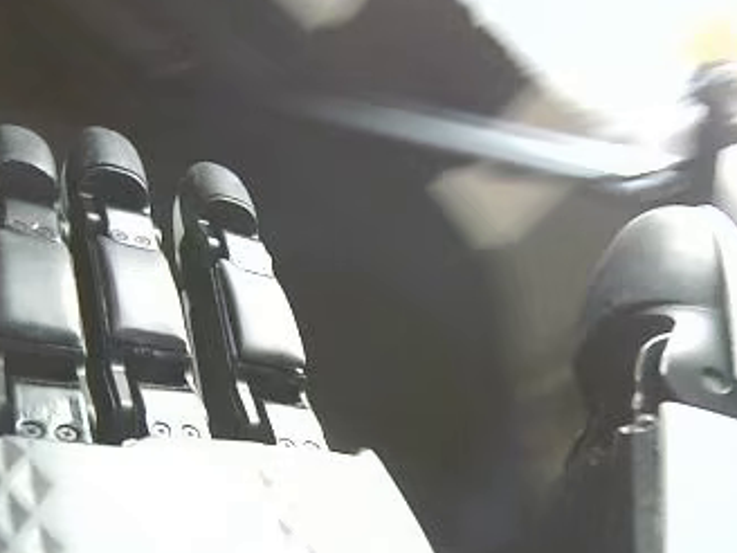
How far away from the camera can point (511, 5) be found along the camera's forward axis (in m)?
0.563

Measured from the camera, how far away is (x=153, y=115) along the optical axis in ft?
2.179

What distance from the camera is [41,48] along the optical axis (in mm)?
616

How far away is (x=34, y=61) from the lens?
612mm

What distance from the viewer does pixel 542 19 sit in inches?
22.34

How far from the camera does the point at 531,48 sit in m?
0.576

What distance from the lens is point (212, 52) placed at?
641 millimetres

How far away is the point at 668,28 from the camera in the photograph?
57.1cm

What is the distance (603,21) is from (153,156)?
36.1 cm

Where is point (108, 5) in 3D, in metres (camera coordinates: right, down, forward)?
(-0.204, -0.210, 0.616)

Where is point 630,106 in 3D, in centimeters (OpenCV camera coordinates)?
(19.2, -12.2, 59.4)

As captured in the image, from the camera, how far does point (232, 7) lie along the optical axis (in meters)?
0.613

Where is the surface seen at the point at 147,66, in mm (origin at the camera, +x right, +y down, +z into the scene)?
(-184, -172, 648)
